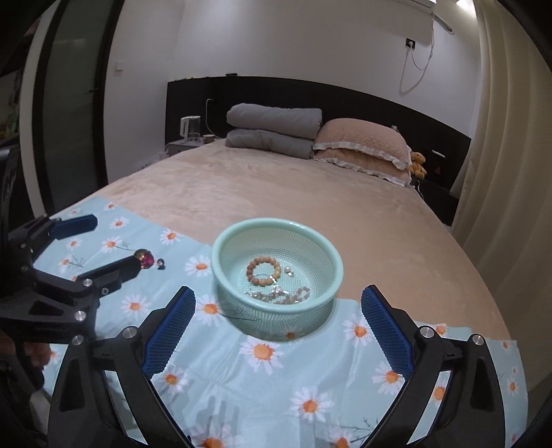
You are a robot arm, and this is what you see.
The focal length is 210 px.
In this image, the depth of the spot at pixel (185, 143) is roughly 159.8cm.
The depth of the spot at pixel (299, 246) is 41.5cm.
The camera's distance to the spot at pixel (276, 142) is greater than its distance to the spot at pixel (383, 187) by 26.2cm.
The spot at pixel (276, 82) is farther from the camera than the spot at pixel (102, 227) by 104.9cm.
Seen from the camera, the spot at pixel (304, 199) lies at a depth of 71.5cm.
A straight line from the spot at pixel (102, 227) to the spot at pixel (276, 142) would be 113.9cm long.
